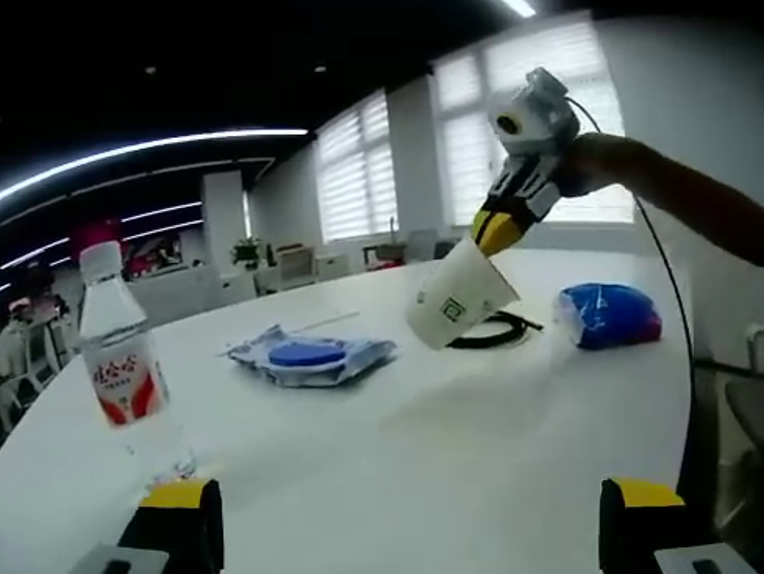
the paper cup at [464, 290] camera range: 24.7 cm
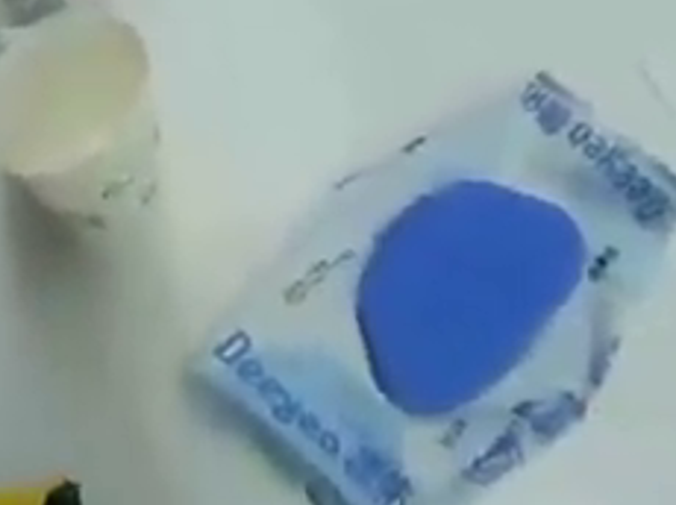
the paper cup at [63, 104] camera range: 19.1 cm
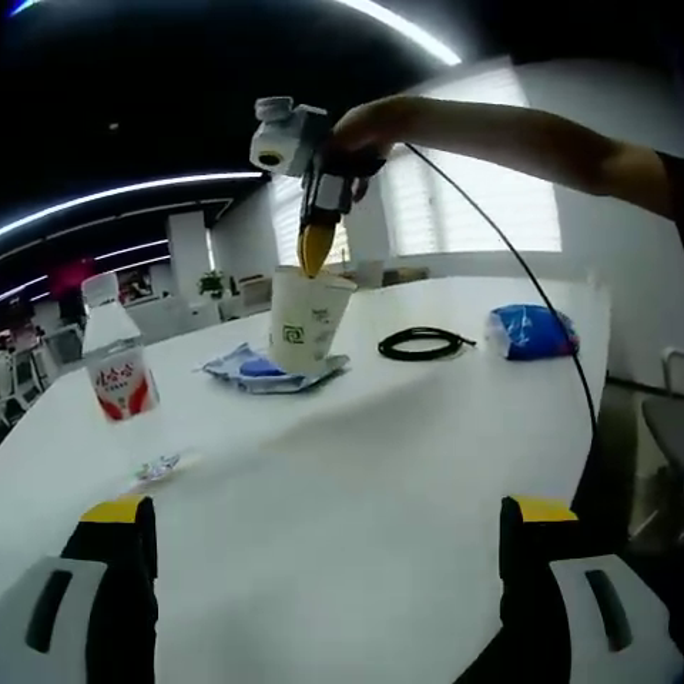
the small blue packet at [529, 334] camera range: 35.8 cm
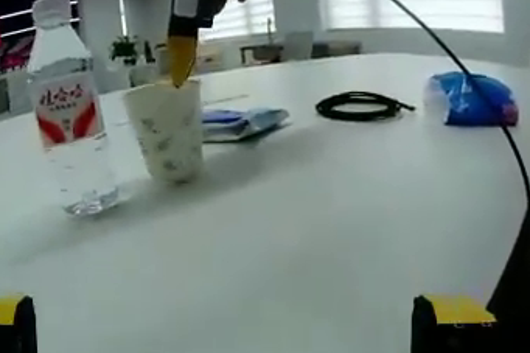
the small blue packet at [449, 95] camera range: 38.1 cm
